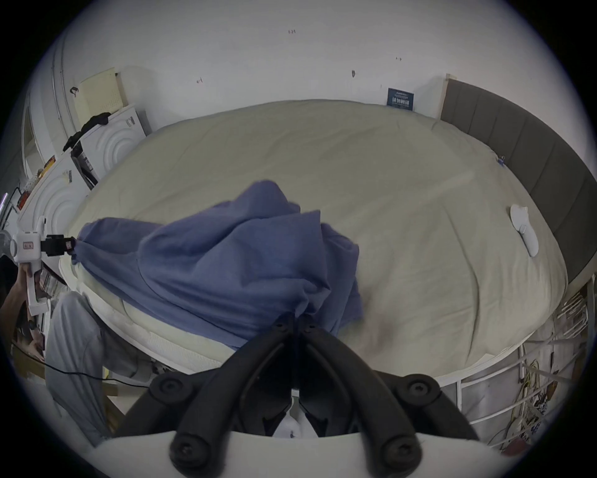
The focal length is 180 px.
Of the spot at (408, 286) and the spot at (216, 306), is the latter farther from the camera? no
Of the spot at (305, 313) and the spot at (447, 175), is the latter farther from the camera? yes
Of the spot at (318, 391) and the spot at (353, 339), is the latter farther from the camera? yes
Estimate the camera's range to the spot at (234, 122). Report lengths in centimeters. In this image, the depth of the spot at (234, 122) is roughly 55.2 centimetres.
